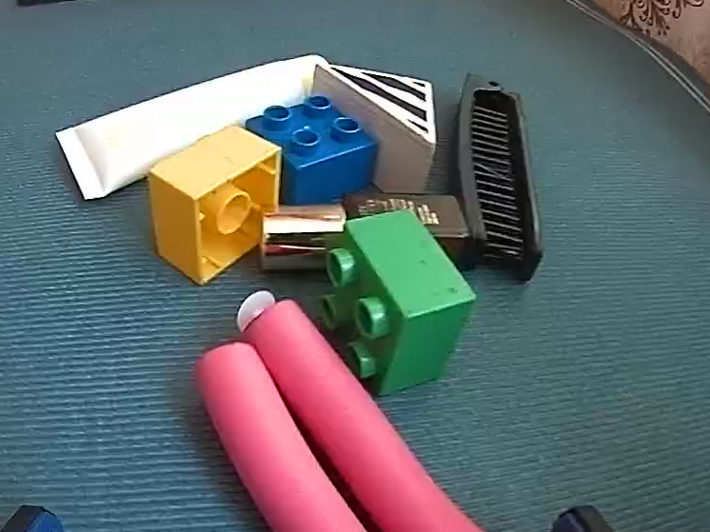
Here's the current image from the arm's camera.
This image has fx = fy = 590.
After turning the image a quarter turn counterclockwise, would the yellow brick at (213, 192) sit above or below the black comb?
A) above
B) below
B
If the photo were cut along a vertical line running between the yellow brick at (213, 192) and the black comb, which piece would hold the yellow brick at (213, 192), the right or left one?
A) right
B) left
B
